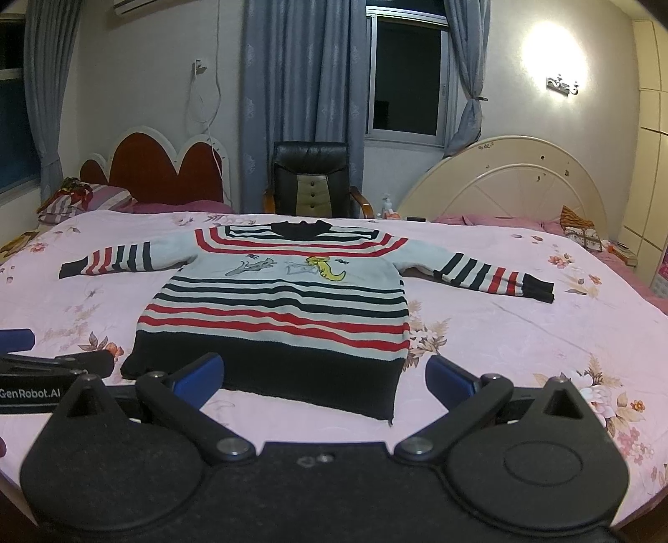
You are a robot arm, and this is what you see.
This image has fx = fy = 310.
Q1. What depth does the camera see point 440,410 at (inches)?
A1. 12.6 inches

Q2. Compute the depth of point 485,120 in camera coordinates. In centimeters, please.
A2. 164.1 centimeters

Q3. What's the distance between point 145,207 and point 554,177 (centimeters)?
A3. 291.7 centimeters

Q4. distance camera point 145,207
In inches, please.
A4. 71.3 inches

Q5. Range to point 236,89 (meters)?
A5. 1.662 meters

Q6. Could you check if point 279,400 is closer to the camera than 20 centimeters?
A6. no

